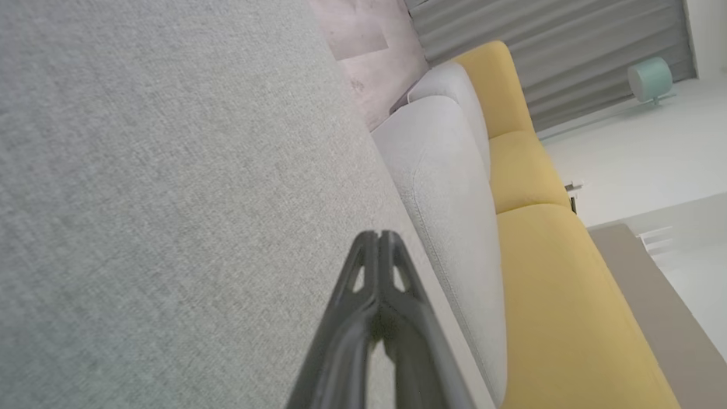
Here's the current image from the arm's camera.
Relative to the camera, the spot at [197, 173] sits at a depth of 6 in.
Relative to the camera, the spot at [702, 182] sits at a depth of 69 in.
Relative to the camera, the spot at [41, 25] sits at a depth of 5 in.
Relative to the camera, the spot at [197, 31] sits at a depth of 8 in.
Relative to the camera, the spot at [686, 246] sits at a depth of 68 in.
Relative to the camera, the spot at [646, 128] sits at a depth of 100 in.
